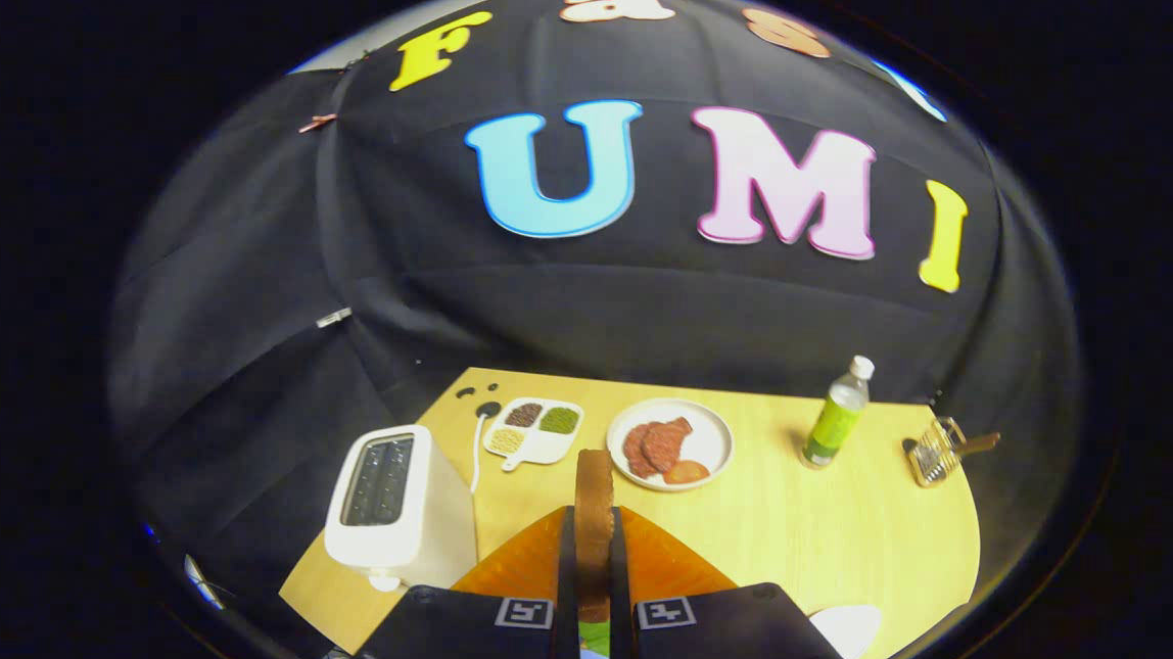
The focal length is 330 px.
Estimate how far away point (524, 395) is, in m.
0.690
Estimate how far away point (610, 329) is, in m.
0.667
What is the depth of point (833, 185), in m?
0.351
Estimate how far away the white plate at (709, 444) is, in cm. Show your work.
True span: about 20.6 cm
Opposite edges: (607, 444), (733, 444)
Span in pixels = 733 - 607 = 126 px
Depth = focal length * true span / span in pixels = 330 * 20.6 / 126 = 54.0 cm
